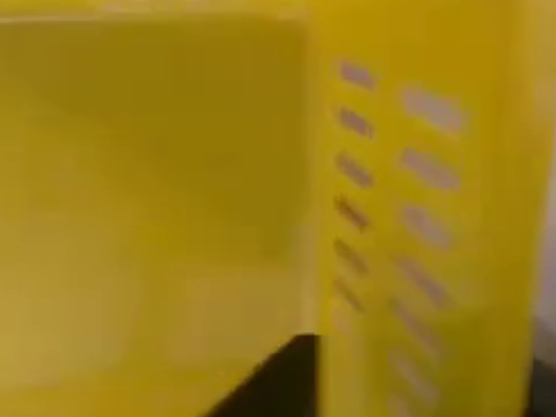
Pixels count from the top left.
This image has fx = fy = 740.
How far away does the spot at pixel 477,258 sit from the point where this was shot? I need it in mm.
76 mm
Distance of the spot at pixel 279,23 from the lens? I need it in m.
0.121 m
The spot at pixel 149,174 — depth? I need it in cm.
12.7 cm
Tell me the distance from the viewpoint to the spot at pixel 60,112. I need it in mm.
122 mm
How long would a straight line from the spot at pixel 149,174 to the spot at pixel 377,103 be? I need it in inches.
1.7 in
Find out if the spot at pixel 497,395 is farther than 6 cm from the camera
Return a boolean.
true
